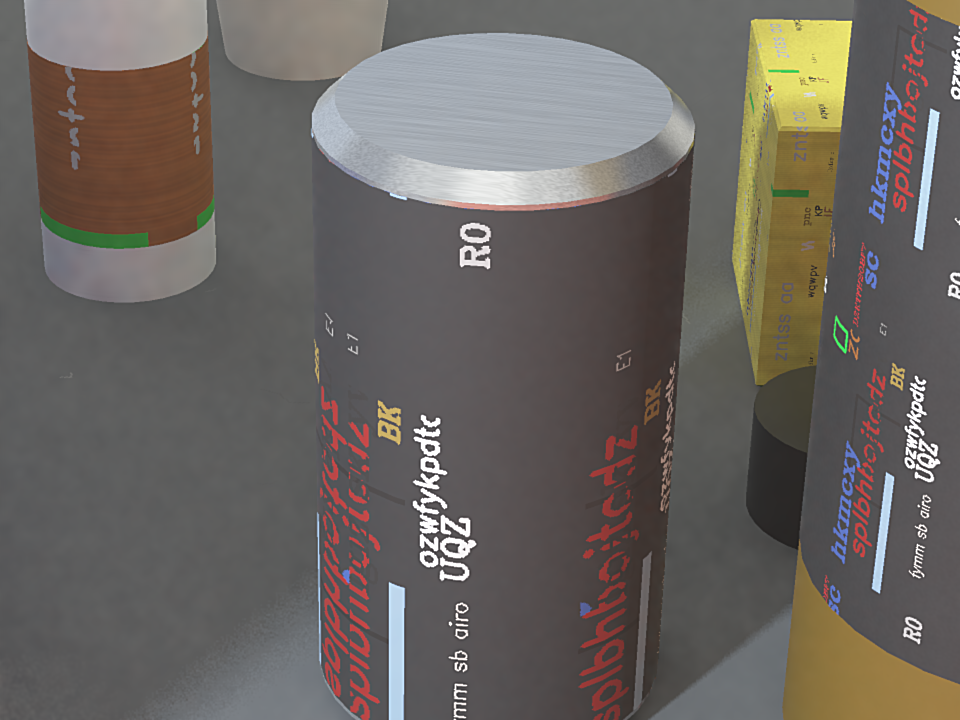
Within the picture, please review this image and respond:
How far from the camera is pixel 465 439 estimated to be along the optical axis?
1.373ft

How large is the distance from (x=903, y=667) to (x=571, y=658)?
0.198ft

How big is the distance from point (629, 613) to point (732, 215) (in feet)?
0.748

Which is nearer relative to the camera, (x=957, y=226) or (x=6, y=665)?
(x=957, y=226)

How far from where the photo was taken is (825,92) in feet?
1.847

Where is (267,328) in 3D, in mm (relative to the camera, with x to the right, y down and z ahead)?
(-52, -8, 600)

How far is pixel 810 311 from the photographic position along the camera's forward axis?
56.9 cm

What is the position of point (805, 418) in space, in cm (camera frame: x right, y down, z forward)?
(6.9, 1.2, 52.1)

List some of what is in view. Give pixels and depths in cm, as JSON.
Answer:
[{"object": "can", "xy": [496, 376], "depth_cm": 41.2}]

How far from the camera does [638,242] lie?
0.409 meters

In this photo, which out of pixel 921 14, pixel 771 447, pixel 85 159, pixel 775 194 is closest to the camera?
pixel 921 14

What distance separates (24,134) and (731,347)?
0.724 ft

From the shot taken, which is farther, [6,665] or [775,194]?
[775,194]

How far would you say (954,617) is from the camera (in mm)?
411

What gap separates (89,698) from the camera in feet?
1.552

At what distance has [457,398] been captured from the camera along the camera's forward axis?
0.415 metres

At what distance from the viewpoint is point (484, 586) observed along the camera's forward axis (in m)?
0.433

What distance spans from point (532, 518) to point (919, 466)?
0.068 metres
